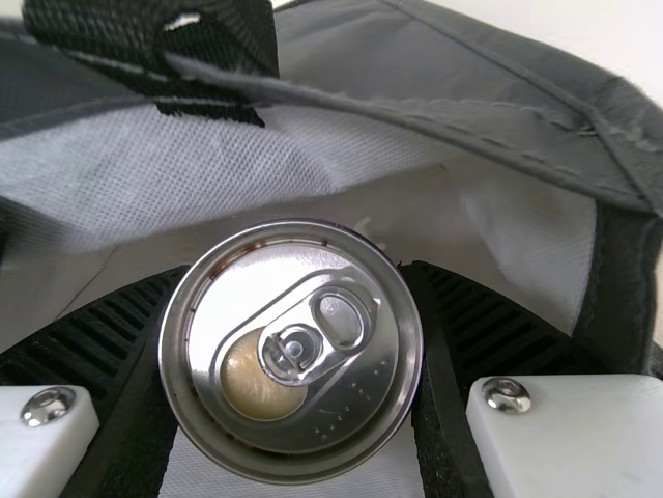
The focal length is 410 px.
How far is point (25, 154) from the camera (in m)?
0.102
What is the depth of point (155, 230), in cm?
11.5
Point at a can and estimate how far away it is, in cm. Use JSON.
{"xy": [311, 415], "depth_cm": 8.3}
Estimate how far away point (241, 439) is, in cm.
8.2
